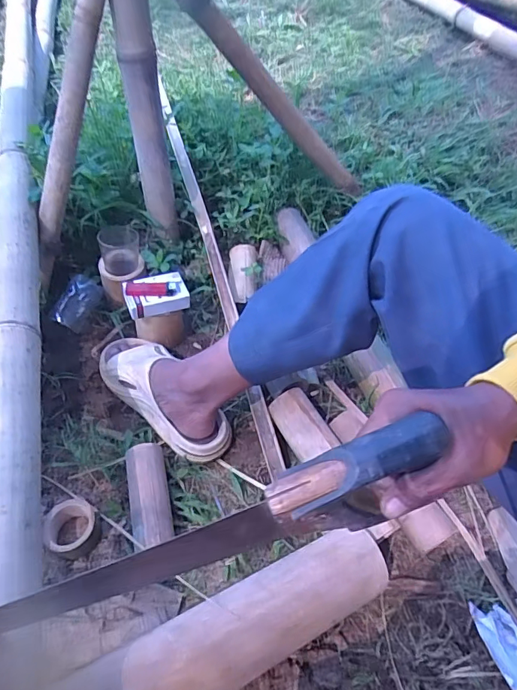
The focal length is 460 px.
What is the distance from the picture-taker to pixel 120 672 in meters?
0.427

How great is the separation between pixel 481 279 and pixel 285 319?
21.5 cm

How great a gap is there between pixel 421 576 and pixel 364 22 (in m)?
1.717

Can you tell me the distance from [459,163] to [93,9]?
0.853 m

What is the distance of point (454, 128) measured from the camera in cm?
115.4

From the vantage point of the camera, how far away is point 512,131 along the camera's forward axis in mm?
1213

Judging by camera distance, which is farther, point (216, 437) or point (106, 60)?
point (106, 60)

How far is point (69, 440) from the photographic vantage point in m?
0.664

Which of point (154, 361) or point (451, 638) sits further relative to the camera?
point (154, 361)

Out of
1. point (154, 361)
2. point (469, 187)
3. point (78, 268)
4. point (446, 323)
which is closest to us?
point (446, 323)

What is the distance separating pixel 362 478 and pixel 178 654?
29.8cm

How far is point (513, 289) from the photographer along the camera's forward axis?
1.408 feet

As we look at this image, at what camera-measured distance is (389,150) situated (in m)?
1.079

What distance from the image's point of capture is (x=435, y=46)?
1.462 metres

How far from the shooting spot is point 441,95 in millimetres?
1299

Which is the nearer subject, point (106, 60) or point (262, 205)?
point (262, 205)

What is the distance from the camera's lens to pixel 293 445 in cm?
66.9

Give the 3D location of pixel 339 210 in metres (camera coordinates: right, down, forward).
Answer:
(0.175, -0.290, 0.989)

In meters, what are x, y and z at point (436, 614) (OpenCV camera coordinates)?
(0.224, 0.340, 0.577)

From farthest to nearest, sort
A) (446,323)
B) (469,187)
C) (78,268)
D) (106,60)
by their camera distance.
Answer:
(106,60) > (469,187) > (78,268) > (446,323)

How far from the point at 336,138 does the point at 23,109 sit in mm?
711

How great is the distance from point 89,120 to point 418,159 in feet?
2.373

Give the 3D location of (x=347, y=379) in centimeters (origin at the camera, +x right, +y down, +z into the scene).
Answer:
(15.5, 6.1, 80.2)
